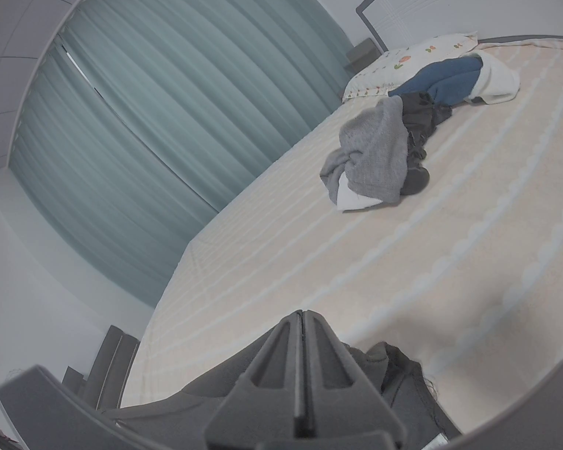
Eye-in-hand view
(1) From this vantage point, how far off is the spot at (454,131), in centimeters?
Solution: Somewhere near 25.1 centimeters.
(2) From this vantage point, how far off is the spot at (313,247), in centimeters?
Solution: Somewhere near 34.7 centimeters.
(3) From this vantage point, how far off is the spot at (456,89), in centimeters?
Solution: Somewhere near 23.9 centimeters.
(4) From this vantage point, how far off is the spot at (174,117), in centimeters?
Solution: Somewhere near 119.5 centimeters.
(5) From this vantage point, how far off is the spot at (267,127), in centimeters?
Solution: Somewhere near 130.4 centimeters.
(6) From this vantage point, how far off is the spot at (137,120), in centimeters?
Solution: Somewhere near 114.4 centimeters.
